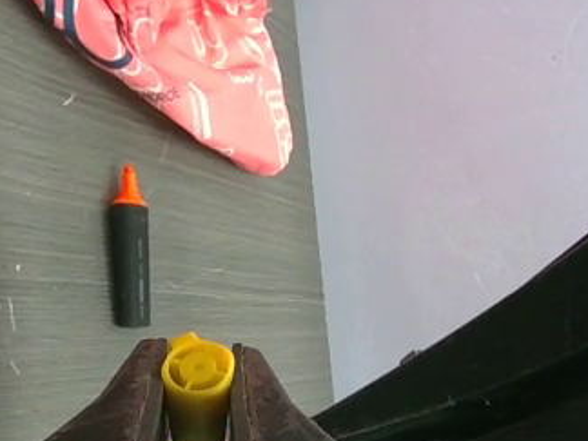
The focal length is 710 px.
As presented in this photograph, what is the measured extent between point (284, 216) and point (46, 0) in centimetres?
30.5

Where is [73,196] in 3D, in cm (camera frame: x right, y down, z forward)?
(-12.5, -1.4, 39.5)

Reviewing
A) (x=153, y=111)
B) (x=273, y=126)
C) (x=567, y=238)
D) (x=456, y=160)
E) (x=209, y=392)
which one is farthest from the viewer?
(x=456, y=160)

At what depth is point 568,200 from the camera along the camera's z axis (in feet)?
2.14

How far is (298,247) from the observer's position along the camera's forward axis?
2.117ft

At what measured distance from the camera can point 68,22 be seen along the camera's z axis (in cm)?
38.6

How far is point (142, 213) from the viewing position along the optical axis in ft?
1.39

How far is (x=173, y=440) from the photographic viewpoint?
12.8 centimetres

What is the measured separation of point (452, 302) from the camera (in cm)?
68.0

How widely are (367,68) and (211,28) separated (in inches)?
10.95

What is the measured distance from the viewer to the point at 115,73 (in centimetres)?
41.4

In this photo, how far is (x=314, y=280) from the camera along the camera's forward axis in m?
0.67

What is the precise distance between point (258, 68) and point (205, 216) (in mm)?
121

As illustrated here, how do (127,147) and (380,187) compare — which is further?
(380,187)

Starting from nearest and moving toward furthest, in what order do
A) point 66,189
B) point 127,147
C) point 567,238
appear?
1. point 66,189
2. point 127,147
3. point 567,238

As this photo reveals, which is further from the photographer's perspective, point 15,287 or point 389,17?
point 389,17

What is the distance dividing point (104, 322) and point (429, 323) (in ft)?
1.23

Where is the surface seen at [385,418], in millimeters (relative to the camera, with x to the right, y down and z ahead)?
(22, 48, 173)

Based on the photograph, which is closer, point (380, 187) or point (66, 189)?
point (66, 189)

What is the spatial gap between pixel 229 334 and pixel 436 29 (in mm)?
386

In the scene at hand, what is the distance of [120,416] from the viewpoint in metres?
0.10

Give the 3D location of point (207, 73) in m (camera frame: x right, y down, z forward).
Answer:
(-0.059, -0.098, 0.482)
